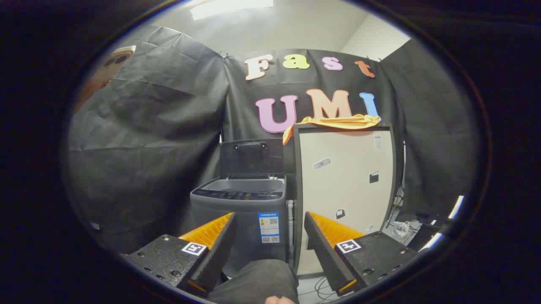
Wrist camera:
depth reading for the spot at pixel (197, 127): 699 millimeters
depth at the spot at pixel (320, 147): 389 millimeters
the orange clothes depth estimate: 377 millimeters
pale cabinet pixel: (344, 177)
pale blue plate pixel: Pale blue plate not found
